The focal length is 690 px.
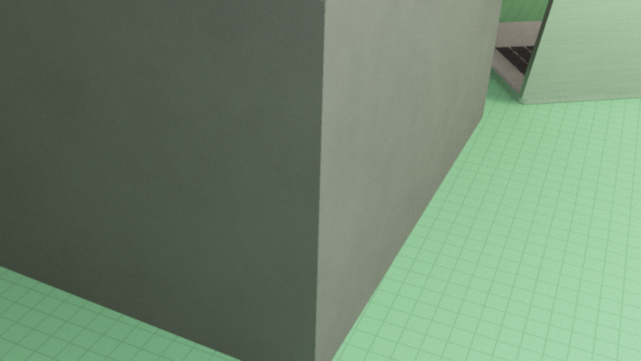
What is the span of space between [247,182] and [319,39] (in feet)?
0.285

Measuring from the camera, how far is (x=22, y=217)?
43.2cm

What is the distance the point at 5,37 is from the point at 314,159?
18.0cm

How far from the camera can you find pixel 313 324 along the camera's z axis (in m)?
0.363

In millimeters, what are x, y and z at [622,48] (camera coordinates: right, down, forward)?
(293, -128, 674)

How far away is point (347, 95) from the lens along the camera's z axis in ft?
1.049

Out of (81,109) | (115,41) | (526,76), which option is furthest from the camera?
(526,76)

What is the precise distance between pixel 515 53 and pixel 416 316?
44.9 cm

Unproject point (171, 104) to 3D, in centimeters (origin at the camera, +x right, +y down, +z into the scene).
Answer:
(-7.1, -3.6, 33.2)

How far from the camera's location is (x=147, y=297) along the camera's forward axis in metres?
0.415

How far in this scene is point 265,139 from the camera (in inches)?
12.49

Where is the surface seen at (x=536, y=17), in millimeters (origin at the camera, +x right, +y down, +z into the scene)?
(292, -220, 938)

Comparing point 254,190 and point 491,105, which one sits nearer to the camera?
point 254,190

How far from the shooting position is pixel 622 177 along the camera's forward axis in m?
0.590

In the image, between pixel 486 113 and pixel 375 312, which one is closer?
pixel 375 312

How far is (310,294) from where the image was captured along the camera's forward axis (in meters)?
0.353

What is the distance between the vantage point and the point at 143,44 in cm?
32.2

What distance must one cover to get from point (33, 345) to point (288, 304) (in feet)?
0.537

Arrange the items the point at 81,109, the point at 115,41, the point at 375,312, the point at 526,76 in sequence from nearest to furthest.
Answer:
the point at 115,41
the point at 81,109
the point at 375,312
the point at 526,76

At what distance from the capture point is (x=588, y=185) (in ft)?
1.897

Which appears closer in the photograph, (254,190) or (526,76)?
(254,190)

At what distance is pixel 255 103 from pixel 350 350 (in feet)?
0.580

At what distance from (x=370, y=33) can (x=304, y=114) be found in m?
0.057
